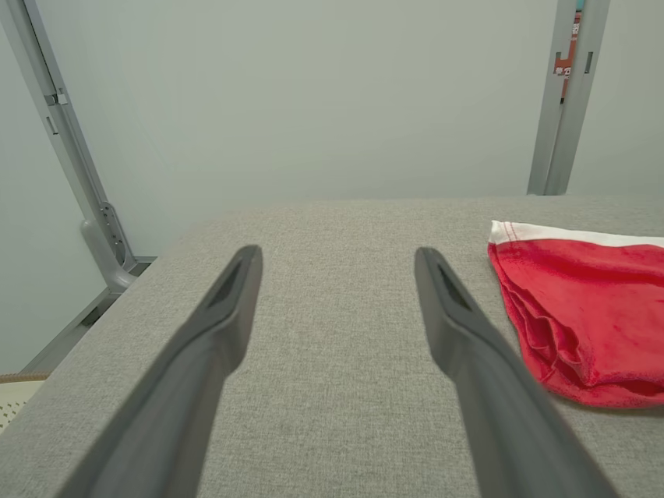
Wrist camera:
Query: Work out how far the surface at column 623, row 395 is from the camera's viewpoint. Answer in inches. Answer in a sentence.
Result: The z-distance from the camera to the surface at column 623, row 395 is 8.4 inches.
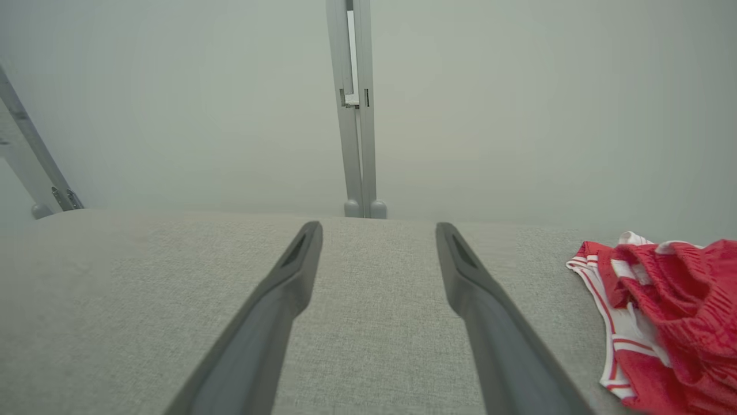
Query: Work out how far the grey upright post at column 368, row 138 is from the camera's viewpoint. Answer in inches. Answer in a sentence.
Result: The z-distance from the camera to the grey upright post at column 368, row 138 is 25.1 inches.
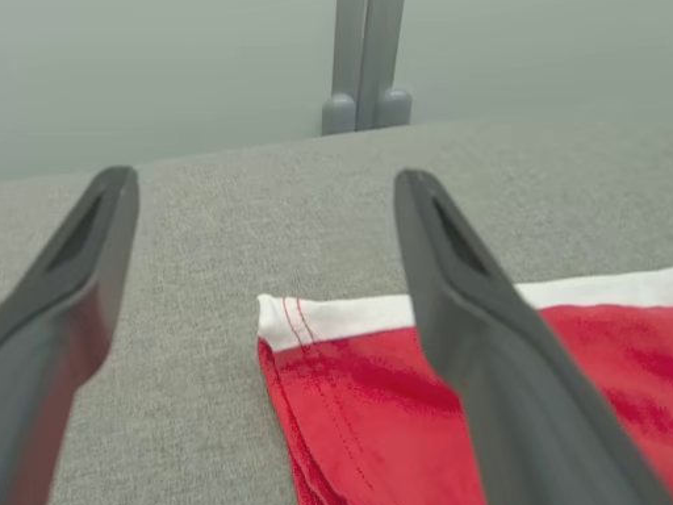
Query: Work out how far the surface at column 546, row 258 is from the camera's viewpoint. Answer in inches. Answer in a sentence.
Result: The z-distance from the camera to the surface at column 546, row 258 is 13.0 inches.
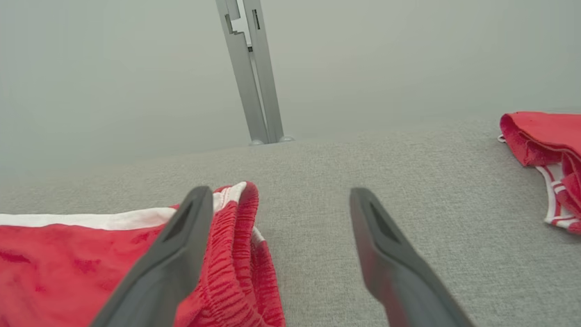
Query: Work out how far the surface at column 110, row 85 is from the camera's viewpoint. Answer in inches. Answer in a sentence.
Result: The z-distance from the camera to the surface at column 110, row 85 is 28.4 inches.
